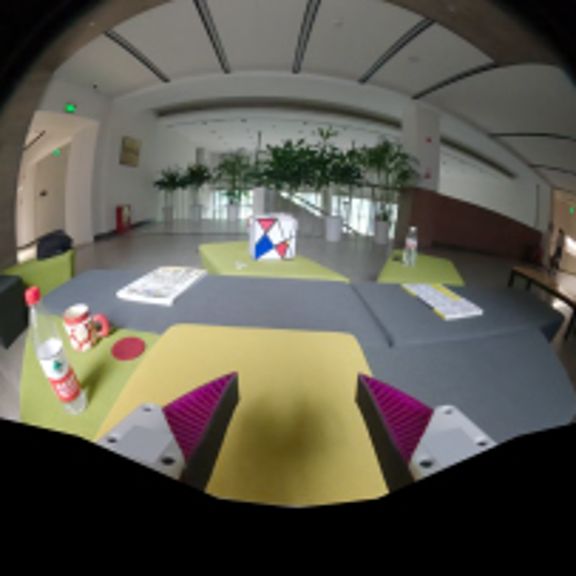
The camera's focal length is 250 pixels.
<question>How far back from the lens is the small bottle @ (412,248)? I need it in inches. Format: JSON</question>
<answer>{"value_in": 51.4}</answer>
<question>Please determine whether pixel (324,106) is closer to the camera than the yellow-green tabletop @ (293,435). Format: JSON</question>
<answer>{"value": false}</answer>
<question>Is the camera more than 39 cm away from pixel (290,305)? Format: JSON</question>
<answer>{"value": true}</answer>
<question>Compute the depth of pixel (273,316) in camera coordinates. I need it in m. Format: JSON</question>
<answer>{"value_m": 0.703}</answer>
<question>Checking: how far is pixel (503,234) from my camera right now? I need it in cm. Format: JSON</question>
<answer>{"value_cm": 443.2}</answer>
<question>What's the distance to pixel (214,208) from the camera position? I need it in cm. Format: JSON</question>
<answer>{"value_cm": 649.7}</answer>
